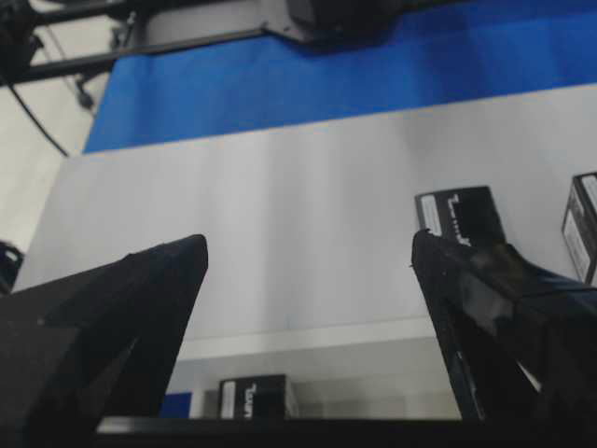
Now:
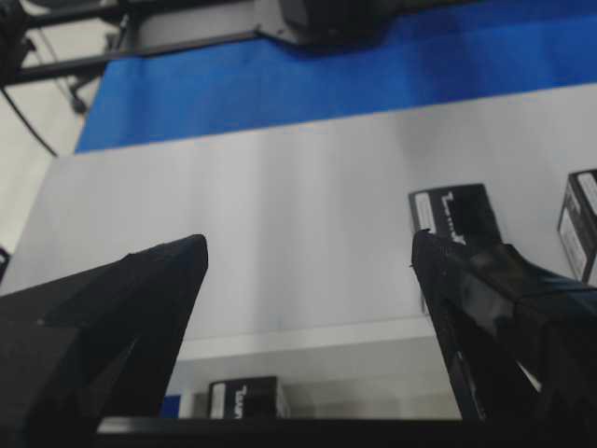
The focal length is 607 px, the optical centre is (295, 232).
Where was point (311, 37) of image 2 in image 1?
[317, 35]
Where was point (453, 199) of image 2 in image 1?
[459, 201]
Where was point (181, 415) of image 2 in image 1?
[191, 414]
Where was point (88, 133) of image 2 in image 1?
[96, 132]
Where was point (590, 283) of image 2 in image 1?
[592, 284]
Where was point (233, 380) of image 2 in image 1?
[243, 378]
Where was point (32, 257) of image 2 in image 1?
[44, 257]
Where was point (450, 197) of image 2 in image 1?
[455, 199]
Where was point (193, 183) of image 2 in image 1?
[202, 183]
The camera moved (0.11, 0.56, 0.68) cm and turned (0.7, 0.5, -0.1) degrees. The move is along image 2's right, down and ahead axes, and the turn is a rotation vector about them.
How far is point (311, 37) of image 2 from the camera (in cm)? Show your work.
Same point in image 1: (317, 35)
Lens distortion: small
Without the rotation = (317, 35) rotated by (-0.7, -0.5, 0.1) degrees = (312, 43)
Disparity in y = 43 - 37 = 6 px, too small to triangulate
Estimated depth ≈ 76.7 cm
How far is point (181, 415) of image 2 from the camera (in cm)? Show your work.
Same point in image 1: (191, 414)
Lens distortion: small
Without the rotation = (191, 414) rotated by (-0.7, -0.5, 0.1) degrees = (185, 422)
Disparity in y = 422 - 415 = 7 px, too small to triangulate
Estimated depth ≈ 41.2 cm
